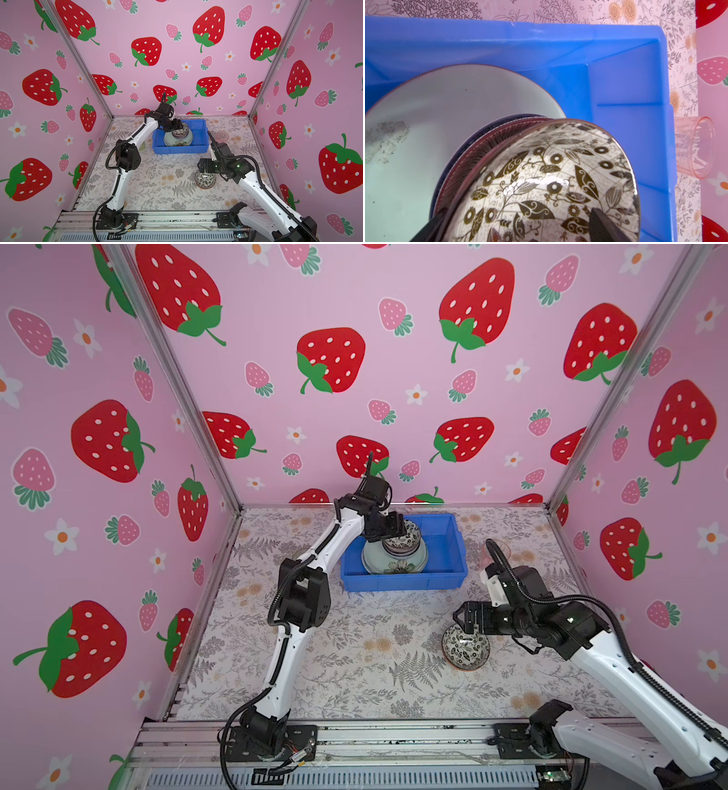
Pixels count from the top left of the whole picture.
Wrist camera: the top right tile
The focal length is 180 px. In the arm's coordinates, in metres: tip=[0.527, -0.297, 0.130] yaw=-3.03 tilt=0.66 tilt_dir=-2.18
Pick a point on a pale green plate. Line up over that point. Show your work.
Pale green plate: at (397, 169)
Spot straight below the gripper: (471, 166)
Gap right in the image ≈ -0.063 m
Gap up in the image ≈ 0.014 m
Image right, in the arm's axes = (cos(yaw), sin(yaw)) = (cos(-3.03), sin(-3.03)) = (-0.994, -0.111)
Image up, in the arm's axes = (-sin(yaw), cos(yaw)) = (0.111, -0.994)
Move = gap right × image right + gap up × image up = -0.063 × (-0.994, -0.111) + 0.014 × (0.111, -0.994) = (0.064, -0.007) m
Target = tip + move = (0.527, -0.297) + (0.064, -0.007) = (0.591, -0.304) m
Distance to move = √(0.064² + (-0.007)²) = 0.064 m
Lined up before the move (within 0.02 m)? 0.064 ≥ 0.02, so no
